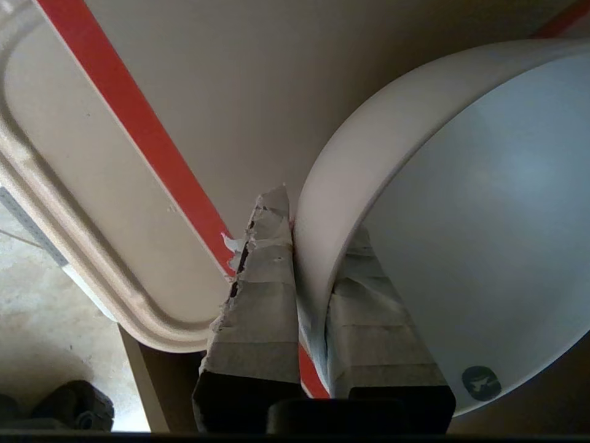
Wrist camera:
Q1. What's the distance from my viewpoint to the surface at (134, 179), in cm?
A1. 21.7 cm.

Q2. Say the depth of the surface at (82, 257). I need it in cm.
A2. 21.4 cm.

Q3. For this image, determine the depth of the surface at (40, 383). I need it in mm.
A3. 618 mm.

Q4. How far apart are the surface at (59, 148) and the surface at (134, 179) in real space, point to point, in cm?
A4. 4.0 cm.

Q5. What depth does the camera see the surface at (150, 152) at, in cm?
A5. 11.7 cm.

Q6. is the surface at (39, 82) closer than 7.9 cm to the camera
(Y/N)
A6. N.

